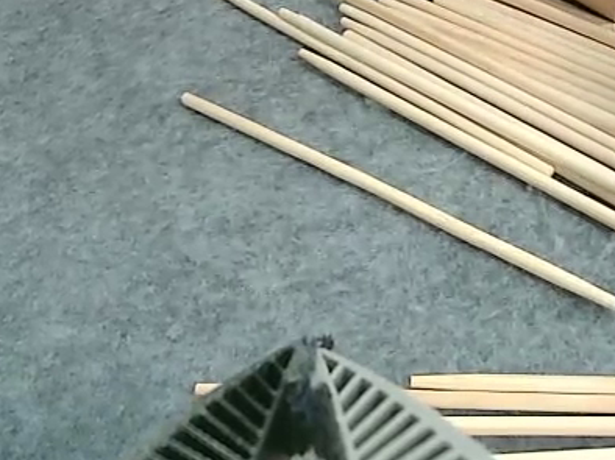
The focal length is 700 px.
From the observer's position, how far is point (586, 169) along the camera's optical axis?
0.827 ft

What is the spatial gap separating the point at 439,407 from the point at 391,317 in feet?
0.118

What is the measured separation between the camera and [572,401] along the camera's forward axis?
207 millimetres

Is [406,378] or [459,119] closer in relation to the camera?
[406,378]

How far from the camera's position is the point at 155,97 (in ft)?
1.049

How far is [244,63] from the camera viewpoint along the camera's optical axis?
0.325 metres

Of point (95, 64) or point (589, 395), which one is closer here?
point (589, 395)

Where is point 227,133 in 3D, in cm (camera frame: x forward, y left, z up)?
(30.0, 3.4, 4.1)

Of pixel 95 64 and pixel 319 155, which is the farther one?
pixel 95 64

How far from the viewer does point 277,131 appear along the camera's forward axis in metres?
0.296

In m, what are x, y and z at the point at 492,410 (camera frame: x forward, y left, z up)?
(0.212, -0.057, -0.055)

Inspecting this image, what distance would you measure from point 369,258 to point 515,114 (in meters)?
0.087

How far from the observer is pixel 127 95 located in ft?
1.060

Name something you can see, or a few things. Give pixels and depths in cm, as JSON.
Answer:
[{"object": "single stick", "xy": [394, 198], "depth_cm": 26.1}]

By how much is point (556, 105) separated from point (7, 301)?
0.222 metres

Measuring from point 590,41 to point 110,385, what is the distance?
23.5 cm

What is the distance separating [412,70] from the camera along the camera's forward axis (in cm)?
30.0

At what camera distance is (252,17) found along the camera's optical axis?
0.344 m
